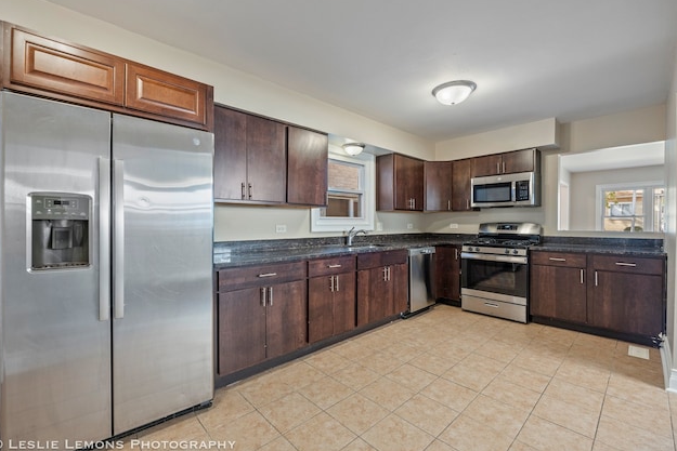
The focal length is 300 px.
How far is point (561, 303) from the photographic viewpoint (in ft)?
11.3

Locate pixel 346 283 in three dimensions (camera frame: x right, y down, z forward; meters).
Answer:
(0.08, 0.59, 3.07)

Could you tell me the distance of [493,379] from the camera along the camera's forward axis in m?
2.38

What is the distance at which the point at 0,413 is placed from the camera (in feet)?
4.66

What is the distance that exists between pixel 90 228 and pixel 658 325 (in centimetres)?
468

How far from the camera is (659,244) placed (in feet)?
11.0

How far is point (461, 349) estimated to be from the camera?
2927 millimetres

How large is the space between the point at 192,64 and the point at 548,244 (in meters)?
4.40

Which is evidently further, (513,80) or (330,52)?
(513,80)

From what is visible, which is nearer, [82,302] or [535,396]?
[82,302]

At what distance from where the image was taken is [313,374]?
8.08ft

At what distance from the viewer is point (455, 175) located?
4663 mm

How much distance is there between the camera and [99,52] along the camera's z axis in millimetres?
1656

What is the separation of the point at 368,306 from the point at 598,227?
17.9 ft

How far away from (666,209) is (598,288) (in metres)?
0.96

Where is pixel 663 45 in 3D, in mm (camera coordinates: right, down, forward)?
(2395, -1324, 2226)

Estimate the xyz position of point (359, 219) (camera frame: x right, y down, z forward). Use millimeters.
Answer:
(283, -88, 4182)

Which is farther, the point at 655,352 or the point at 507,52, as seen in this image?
the point at 655,352

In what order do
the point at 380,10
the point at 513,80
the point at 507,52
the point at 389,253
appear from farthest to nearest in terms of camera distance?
the point at 389,253
the point at 513,80
the point at 507,52
the point at 380,10

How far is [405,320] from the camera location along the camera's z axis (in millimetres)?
3771

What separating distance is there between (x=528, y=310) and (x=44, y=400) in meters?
4.31

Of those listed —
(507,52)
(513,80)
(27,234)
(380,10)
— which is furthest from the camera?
(513,80)

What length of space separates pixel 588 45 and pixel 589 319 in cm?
271
